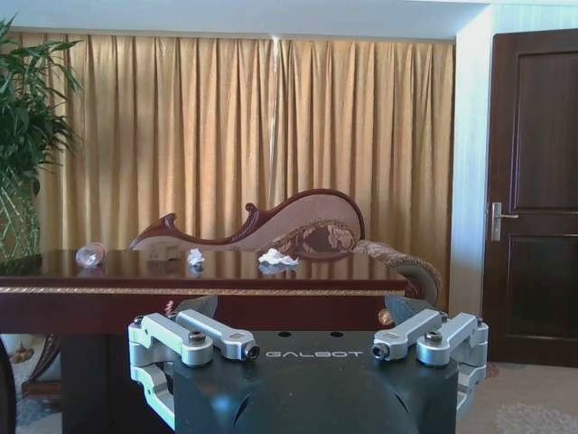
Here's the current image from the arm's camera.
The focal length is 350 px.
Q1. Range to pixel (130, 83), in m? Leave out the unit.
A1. 2.919

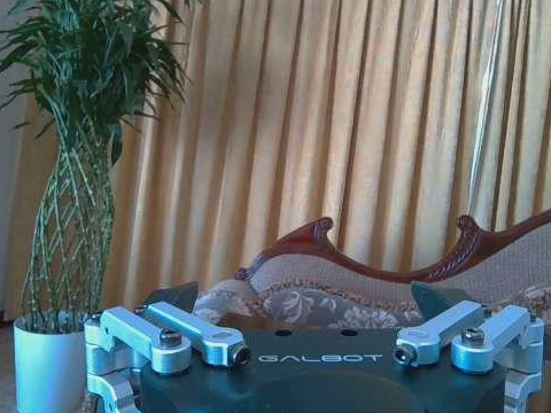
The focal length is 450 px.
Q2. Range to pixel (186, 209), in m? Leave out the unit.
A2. 2.473

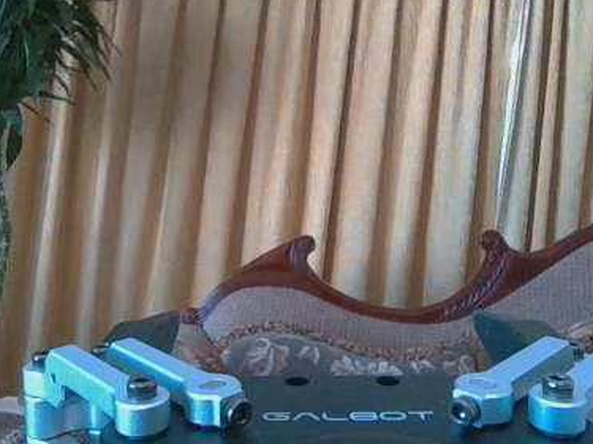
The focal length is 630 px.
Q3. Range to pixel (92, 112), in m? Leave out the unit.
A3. 2.434

